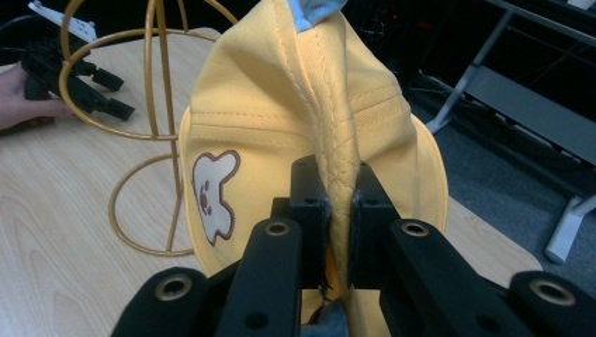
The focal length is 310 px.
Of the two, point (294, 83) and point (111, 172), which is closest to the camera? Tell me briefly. Point (294, 83) sits closer.
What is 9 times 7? 9 times 7 is 63.
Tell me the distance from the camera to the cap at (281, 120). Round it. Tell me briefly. It's roughly 12cm from the lens.
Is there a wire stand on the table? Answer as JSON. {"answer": "yes"}
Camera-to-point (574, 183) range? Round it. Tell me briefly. Around 159cm.
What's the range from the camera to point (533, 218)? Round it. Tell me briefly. The depth is 136cm.
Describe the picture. A black gripper holds a yellow hat with a cartoon animal patch over a light wooden table, with a gold wire stand beside it and a hand at the left edge.
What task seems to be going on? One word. Grasping
